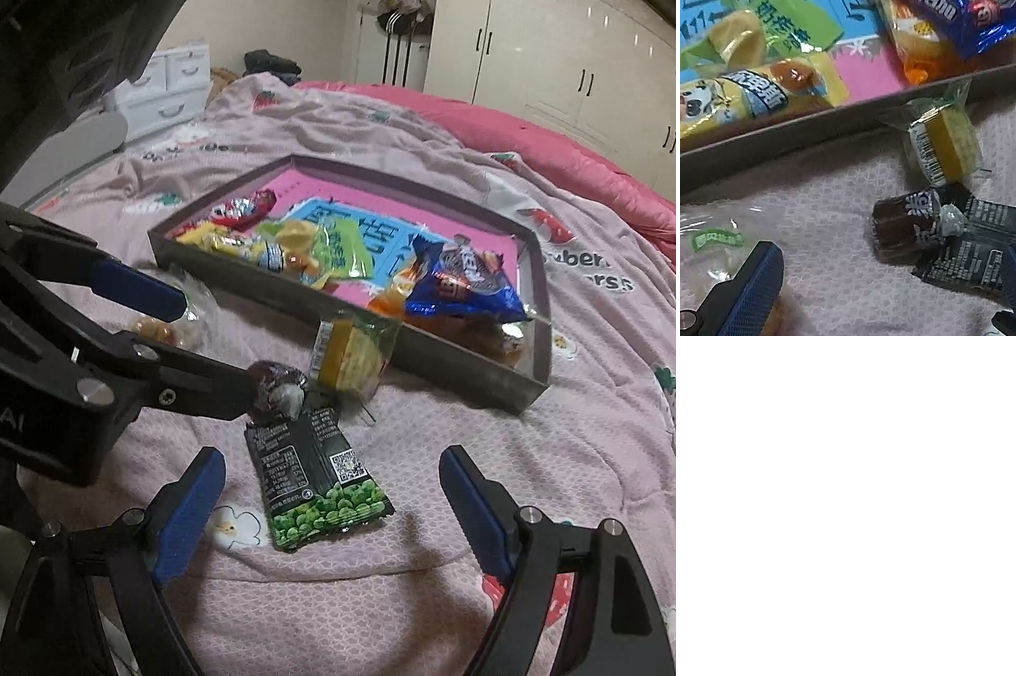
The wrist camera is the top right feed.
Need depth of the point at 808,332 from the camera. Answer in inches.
5.6
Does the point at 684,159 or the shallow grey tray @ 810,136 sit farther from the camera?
shallow grey tray @ 810,136
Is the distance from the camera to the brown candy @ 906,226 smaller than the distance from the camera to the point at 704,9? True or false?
True
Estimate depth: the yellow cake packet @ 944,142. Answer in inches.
6.2
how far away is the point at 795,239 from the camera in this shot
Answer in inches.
6.2
